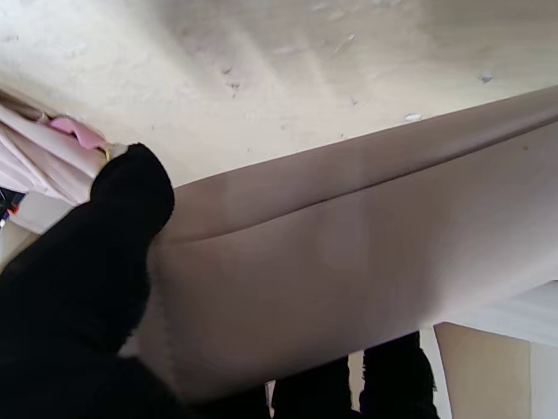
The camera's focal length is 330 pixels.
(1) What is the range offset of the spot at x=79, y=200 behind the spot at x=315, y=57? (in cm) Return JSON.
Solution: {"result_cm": 26.1}
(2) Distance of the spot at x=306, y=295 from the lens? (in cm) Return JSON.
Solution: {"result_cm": 10.1}
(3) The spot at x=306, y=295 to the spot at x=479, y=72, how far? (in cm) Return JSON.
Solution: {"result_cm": 13.9}
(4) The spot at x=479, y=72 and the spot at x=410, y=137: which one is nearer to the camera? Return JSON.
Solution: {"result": "spot at x=410, y=137"}
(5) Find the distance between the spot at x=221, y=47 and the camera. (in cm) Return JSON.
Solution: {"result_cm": 19.5}
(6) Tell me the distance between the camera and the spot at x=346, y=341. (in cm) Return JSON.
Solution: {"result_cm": 10.2}
